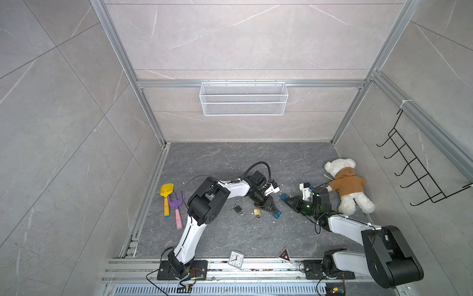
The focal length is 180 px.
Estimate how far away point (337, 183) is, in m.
0.969
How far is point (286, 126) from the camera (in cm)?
117.9
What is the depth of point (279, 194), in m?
0.973
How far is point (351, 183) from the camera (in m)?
0.954
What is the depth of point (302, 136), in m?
1.240
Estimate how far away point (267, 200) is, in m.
0.829
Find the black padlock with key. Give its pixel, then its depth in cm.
(238, 209), 91.7 cm
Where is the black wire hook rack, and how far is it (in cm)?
(396, 153), 76.1 cm
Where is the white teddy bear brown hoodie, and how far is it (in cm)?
(349, 186), 94.7 cm
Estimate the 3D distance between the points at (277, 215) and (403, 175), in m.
0.546
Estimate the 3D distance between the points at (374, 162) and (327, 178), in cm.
24.0
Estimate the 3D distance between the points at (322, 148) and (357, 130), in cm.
22.8
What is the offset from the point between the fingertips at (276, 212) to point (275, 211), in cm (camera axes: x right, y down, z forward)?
-0.5, -0.6, -1.1
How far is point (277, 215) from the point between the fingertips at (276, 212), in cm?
1.7
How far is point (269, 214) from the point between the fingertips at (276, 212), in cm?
4.2
